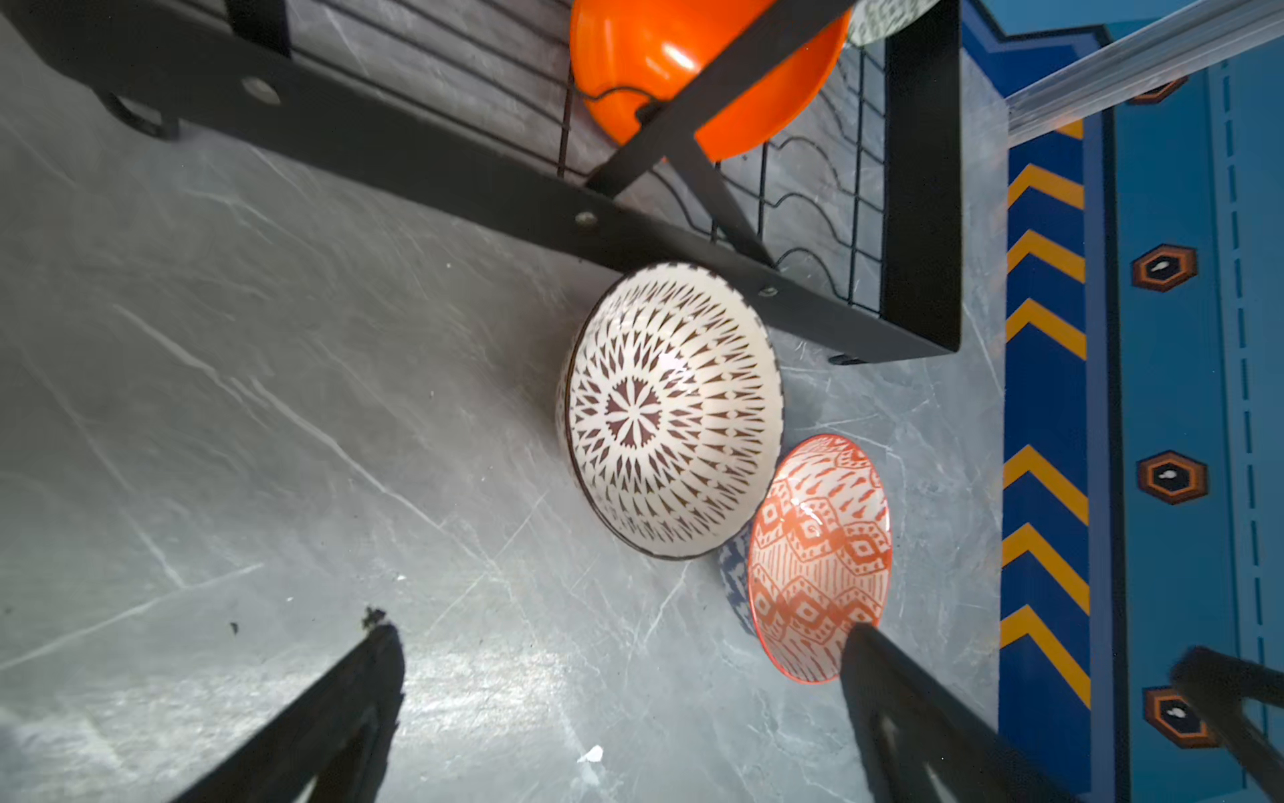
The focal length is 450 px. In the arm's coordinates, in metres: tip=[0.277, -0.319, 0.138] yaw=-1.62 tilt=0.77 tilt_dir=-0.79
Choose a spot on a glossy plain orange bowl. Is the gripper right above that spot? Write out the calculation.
Glossy plain orange bowl: at (639, 43)
Where the gripper would land: (469, 538)
Offset right in the picture ≈ 0.058 m
Offset up in the picture ≈ 0.205 m
Picture right, in the arm's axes = (cos(yaw), sin(yaw)) = (cos(-1.62), sin(-1.62)) = (-0.049, -0.999)
Picture up, in the arm's axes = (-sin(yaw), cos(yaw)) = (0.999, -0.049)
Move = offset right · picture right + offset up · picture up = 0.058 · (-0.049, -0.999) + 0.205 · (0.999, -0.049) = (0.202, -0.068) m
Goal = tip + move = (0.277, -0.319) + (0.202, -0.068) = (0.479, -0.387) m
Distance to move = √(0.202² + (-0.068)²) = 0.213 m
Lined up (within 0.02 m)? 0.213 ≥ 0.02, so no
